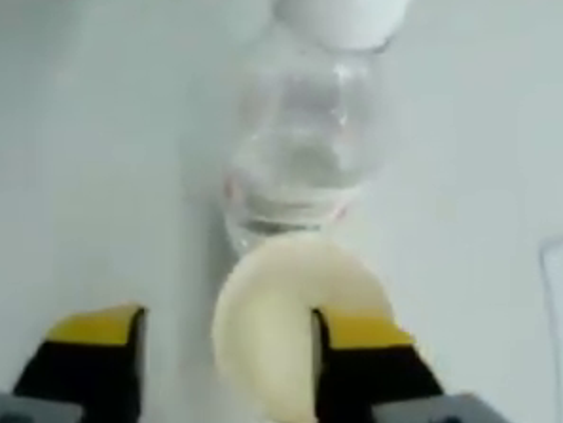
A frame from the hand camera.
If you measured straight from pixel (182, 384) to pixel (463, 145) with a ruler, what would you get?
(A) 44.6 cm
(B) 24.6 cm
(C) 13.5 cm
(B) 24.6 cm
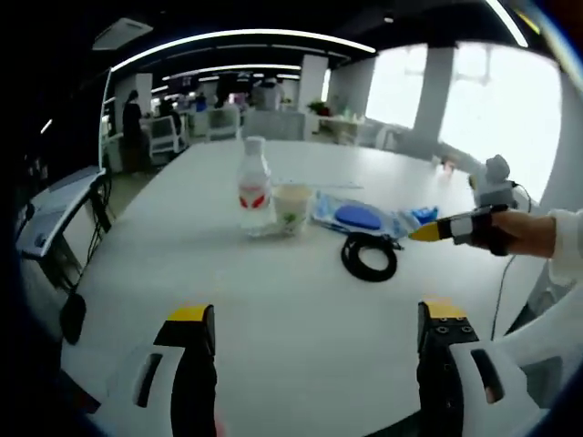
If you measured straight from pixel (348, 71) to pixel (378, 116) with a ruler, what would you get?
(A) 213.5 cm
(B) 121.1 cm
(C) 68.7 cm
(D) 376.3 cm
(A) 213.5 cm
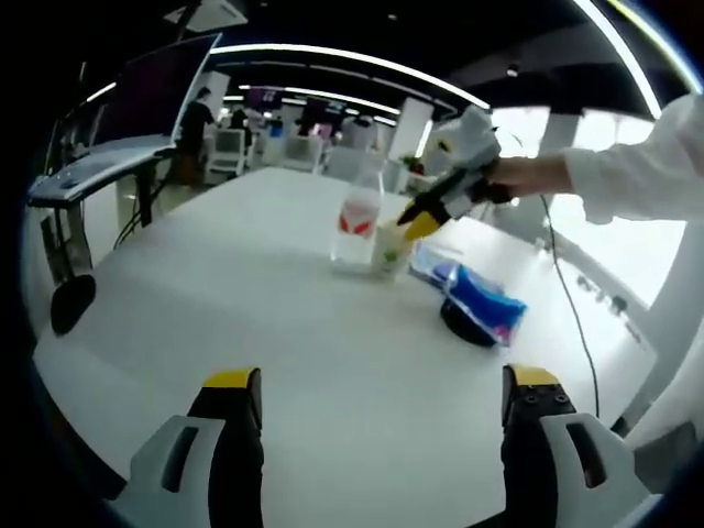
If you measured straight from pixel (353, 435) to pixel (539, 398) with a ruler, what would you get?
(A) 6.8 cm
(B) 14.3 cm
(B) 14.3 cm
